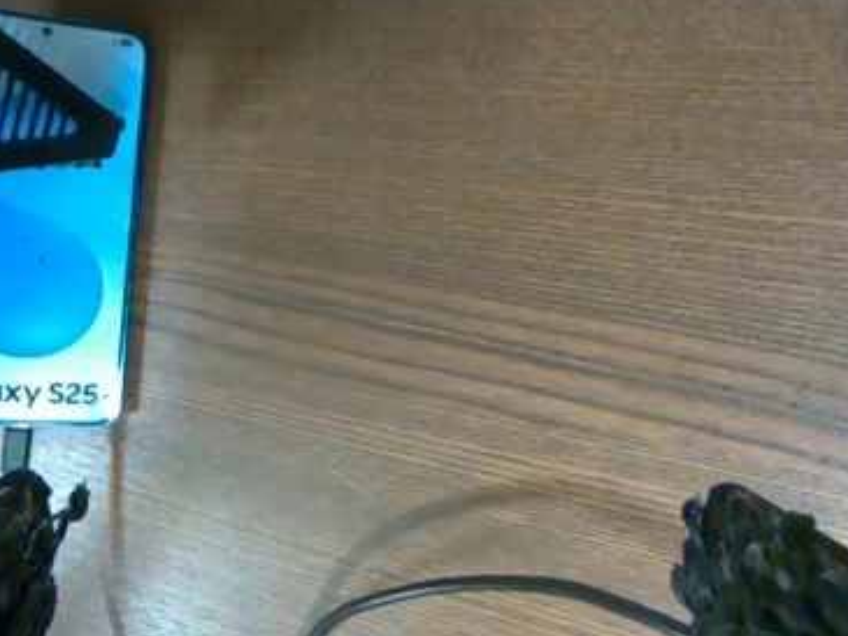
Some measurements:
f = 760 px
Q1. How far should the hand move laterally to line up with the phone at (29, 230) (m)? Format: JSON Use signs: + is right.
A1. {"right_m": -0.142}

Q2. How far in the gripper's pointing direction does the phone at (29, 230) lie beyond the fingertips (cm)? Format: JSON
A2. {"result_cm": 20.1}

